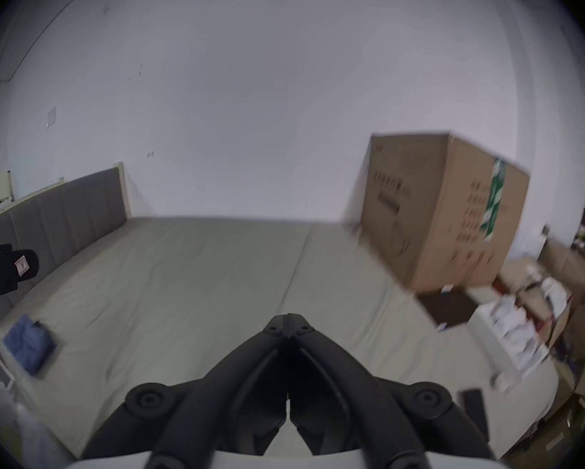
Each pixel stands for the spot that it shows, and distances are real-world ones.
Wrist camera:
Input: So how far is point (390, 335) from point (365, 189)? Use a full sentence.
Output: A string stretched from point (390, 335) to point (365, 189) would measure 78.5 centimeters.
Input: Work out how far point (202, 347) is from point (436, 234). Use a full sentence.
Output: Taking depth into account, point (202, 347) and point (436, 234) are 70.3 centimeters apart.
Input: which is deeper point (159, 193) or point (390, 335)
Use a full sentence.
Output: Between point (390, 335) and point (159, 193), the one that lies farther from the camera is point (159, 193).
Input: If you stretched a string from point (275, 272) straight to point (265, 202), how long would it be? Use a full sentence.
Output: Measured in 3D, the distance from point (275, 272) to point (265, 202) is 47.3 centimeters.
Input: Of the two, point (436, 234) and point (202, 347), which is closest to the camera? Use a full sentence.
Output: Of point (436, 234) and point (202, 347), the shallower in depth is point (202, 347).
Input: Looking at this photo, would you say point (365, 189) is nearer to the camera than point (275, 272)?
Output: no
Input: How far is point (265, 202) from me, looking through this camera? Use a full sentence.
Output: Point (265, 202) sits 108.4 centimeters from the camera.
